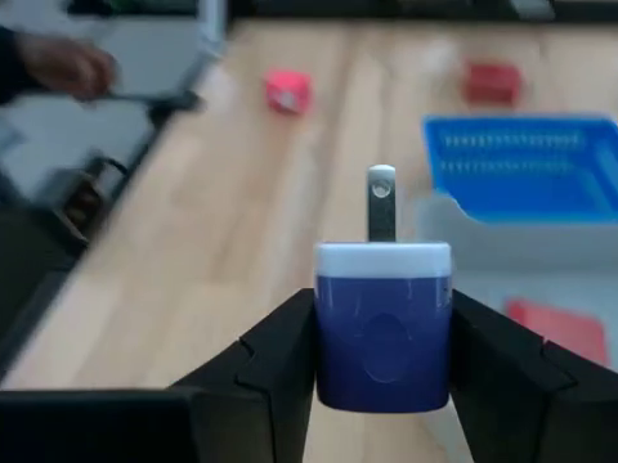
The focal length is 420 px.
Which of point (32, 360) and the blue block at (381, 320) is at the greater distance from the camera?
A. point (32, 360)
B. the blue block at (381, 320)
A
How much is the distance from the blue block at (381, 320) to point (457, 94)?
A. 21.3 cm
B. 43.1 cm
B
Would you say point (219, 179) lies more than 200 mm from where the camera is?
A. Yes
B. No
A
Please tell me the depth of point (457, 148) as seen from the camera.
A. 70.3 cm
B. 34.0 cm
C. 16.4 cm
B
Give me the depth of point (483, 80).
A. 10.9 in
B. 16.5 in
B
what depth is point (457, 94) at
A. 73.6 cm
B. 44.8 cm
B
